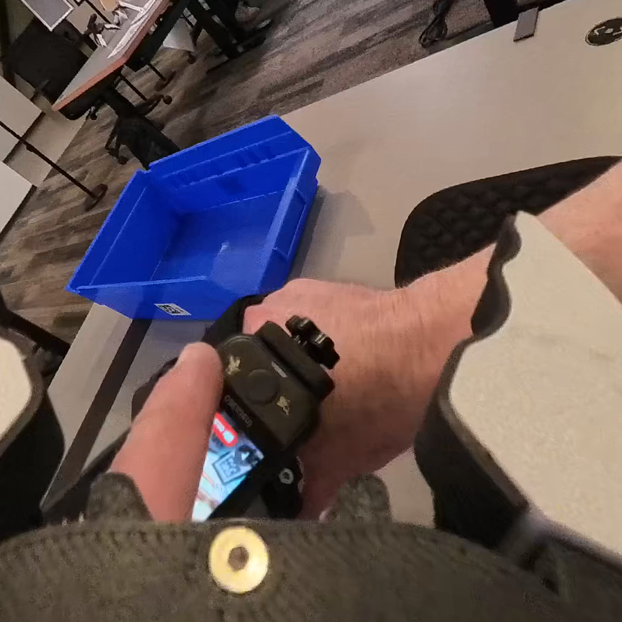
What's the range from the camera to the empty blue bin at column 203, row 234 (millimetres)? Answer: About 651 mm.
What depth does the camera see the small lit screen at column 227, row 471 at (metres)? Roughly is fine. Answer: Estimated at 0.16 m.
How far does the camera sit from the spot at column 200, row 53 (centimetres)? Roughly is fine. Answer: It's 360 cm away.
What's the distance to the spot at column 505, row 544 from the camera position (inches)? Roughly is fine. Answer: 3 in.
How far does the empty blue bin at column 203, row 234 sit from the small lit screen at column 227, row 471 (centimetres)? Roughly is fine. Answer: Somewhere around 54 cm.
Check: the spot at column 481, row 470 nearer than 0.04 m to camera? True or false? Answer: False
